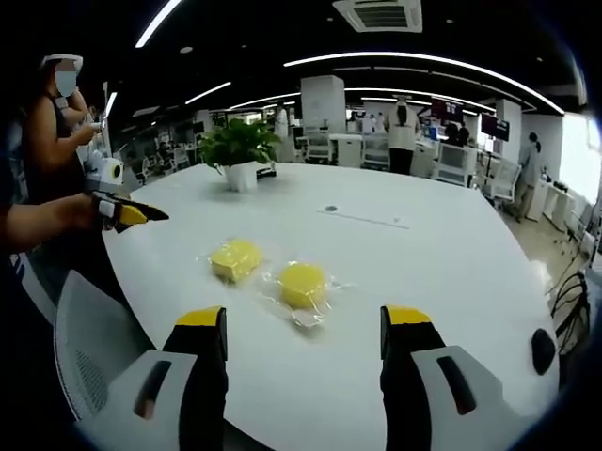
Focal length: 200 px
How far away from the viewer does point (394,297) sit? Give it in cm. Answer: 30.7 centimeters.
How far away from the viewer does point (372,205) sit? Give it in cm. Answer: 64.8 centimeters.
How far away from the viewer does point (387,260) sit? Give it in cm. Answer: 39.5 centimeters.
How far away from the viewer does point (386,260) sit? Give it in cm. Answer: 39.5 centimeters.
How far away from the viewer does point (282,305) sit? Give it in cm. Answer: 31.5 centimeters.
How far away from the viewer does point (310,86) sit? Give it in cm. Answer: 469.7 centimeters.
